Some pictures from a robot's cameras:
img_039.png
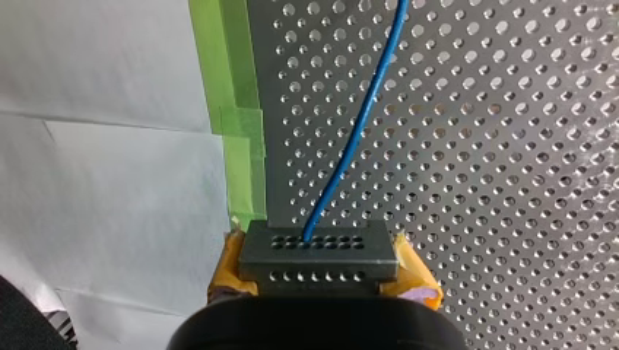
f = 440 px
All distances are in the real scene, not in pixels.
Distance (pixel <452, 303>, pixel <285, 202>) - 0.19 m
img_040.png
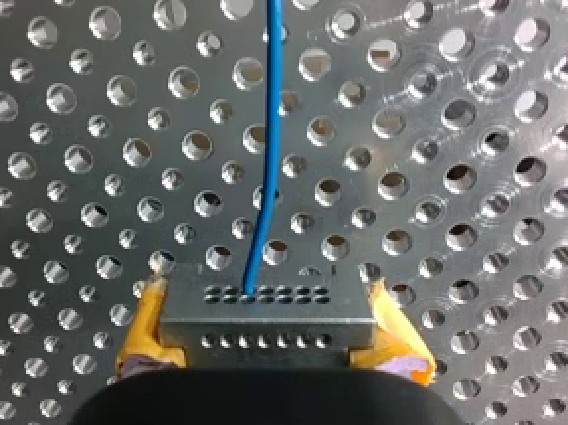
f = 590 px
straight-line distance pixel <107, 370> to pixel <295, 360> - 0.13 m
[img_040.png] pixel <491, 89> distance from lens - 0.18 m
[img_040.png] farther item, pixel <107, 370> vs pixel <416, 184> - Pixel <107, 370>
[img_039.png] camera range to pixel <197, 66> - 0.39 m
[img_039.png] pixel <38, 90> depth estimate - 0.44 m
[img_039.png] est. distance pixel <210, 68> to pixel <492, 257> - 0.30 m
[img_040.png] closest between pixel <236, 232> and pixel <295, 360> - Pixel <295, 360>
